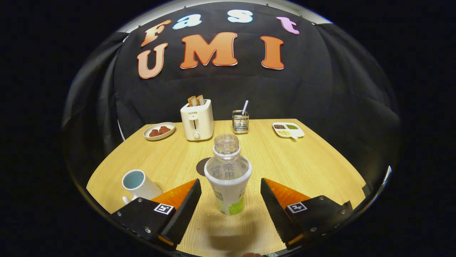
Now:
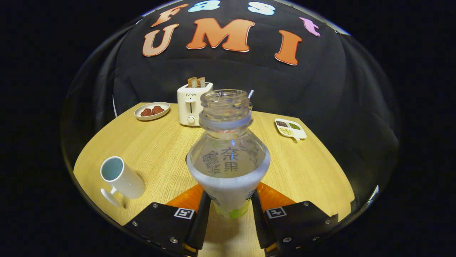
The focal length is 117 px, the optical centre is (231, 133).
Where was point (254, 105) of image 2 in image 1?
[251, 114]
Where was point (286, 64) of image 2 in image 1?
[273, 69]
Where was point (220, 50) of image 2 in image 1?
[211, 66]
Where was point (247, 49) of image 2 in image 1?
[235, 62]
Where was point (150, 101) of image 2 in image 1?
[155, 122]
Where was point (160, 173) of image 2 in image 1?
[175, 181]
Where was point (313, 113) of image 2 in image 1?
[309, 111]
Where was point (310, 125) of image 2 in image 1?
[308, 122]
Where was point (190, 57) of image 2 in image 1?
[185, 77]
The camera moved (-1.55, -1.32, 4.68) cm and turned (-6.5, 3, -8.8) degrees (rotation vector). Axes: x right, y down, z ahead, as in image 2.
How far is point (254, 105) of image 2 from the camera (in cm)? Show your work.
Match in image 1: (251, 114)
Lens distortion: too large to triangulate
Estimated depth ≈ 63.2 cm
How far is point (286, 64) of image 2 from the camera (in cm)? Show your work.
Match in image 1: (273, 69)
Lens distortion: too large to triangulate
Estimated depth ≈ 46.6 cm
